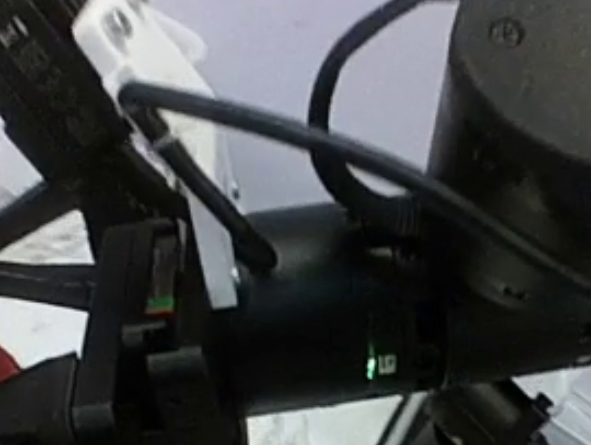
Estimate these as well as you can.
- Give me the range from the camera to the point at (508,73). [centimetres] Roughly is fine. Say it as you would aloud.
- Twelve centimetres.
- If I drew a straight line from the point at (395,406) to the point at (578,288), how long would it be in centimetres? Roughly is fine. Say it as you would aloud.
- Forty-nine centimetres.
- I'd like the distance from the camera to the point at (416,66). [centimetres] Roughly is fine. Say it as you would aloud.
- Sixty-four centimetres.
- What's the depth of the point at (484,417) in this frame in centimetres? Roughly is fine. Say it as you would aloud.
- Forty-six centimetres.
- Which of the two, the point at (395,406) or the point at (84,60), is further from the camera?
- The point at (395,406).
